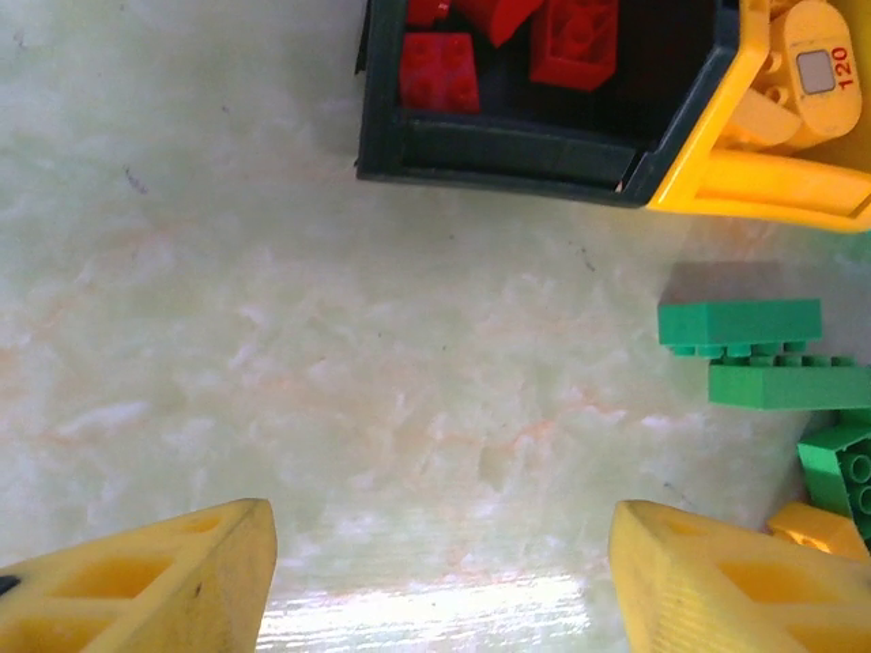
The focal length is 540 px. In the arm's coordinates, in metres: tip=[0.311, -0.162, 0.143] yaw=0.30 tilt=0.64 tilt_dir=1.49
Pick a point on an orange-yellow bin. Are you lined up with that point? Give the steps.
Orange-yellow bin: pixel (762, 184)
Spot straight below the gripper: (358, 421)
Error right in the picture: about 0.162 m
Error up in the picture: about 0.101 m
Picture right, in the arm's axes = (cos(yaw), sin(yaw)) = (cos(0.30), sin(0.30)) = (0.955, 0.296)
Picture up, in the arm's axes = (-sin(yaw), cos(yaw)) = (-0.296, 0.955)
Move = error right * picture right + error up * picture up = 0.162 * (0.955, 0.296) + 0.101 * (-0.296, 0.955) = (0.125, 0.144) m
New position = tip + move = (0.311, -0.162) + (0.125, 0.144) = (0.436, -0.018) m
Distance to move = sqrt(0.125^2 + 0.144^2) = 0.191 m
Lined up (within 0.02 m)? 0.191 >= 0.02, so no
